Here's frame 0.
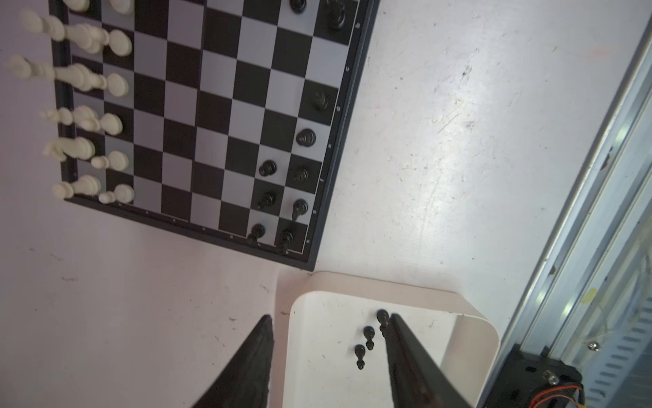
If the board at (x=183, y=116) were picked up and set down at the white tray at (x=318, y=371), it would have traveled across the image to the right.
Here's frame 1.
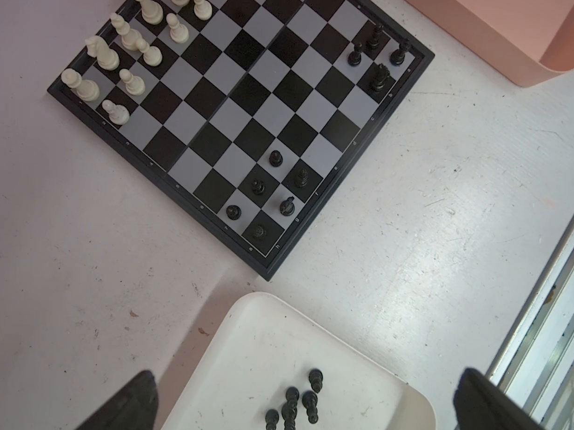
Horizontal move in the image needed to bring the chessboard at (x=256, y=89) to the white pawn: left.
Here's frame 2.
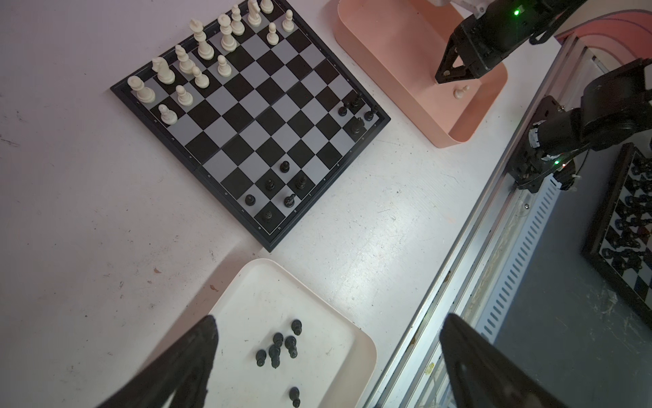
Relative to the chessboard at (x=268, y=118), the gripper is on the right.
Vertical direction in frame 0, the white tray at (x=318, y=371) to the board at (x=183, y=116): up.
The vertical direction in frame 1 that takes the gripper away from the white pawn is down.
